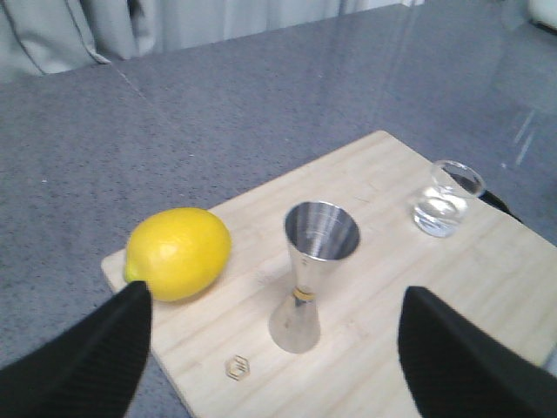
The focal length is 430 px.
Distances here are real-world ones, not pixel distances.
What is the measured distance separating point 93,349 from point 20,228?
0.367 m

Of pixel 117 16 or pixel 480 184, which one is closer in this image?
pixel 480 184

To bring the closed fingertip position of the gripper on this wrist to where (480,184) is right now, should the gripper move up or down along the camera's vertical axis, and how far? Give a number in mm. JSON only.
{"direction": "up", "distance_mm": 40}

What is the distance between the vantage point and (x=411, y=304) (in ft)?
0.358

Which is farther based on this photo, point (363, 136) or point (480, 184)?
point (363, 136)

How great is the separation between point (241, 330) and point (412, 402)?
0.432 ft

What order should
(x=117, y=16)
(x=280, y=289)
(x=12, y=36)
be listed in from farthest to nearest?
(x=117, y=16), (x=12, y=36), (x=280, y=289)

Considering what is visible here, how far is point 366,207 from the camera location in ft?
1.467

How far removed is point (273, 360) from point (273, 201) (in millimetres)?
165

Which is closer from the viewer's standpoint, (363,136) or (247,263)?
(247,263)

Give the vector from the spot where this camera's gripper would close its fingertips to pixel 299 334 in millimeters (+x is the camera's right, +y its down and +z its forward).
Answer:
(16, 72, 201)

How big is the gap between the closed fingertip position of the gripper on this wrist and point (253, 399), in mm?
207

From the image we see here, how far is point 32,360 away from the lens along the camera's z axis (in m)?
0.073

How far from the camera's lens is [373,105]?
63.4 centimetres

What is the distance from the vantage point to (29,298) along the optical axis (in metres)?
0.342

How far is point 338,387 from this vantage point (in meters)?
0.307

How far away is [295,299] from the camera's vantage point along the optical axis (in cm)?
30.1

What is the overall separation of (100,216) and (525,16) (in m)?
1.057

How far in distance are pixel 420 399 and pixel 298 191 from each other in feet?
1.156

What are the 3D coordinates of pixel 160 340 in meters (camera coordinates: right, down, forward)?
(-0.086, 0.108, 0.313)

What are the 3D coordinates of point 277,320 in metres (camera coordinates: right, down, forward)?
(-0.001, 0.097, 0.324)

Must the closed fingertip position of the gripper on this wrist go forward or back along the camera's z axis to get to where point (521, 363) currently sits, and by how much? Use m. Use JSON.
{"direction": "back", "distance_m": 0.035}

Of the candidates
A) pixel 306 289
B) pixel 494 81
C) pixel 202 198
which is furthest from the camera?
pixel 494 81

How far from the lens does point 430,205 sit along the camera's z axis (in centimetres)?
42.1

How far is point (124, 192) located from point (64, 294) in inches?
4.90

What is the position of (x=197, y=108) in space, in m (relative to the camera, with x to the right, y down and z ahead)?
(-0.108, -0.110, 0.567)

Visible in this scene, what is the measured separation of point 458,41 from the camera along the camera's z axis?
2.802ft
